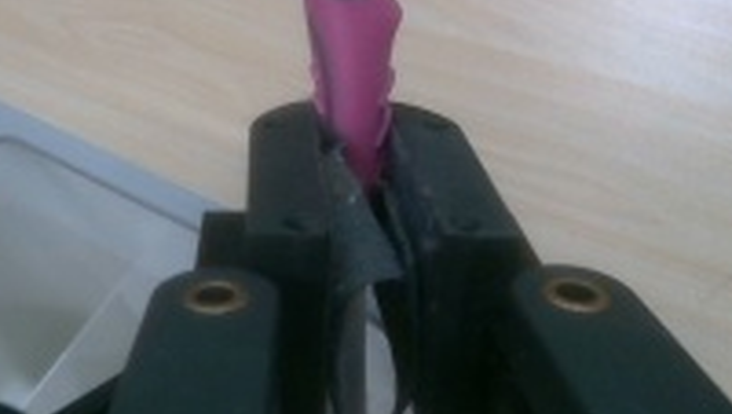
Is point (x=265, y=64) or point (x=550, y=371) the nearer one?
point (x=550, y=371)
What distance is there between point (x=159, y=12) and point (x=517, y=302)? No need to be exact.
30 cm
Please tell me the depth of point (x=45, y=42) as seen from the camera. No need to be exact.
34 cm
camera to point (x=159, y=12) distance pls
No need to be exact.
34 cm
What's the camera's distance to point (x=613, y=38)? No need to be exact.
30 cm
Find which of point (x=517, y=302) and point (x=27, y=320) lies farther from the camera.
point (x=27, y=320)
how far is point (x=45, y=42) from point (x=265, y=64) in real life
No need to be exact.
11 cm
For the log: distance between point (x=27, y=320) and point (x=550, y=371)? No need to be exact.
18 cm
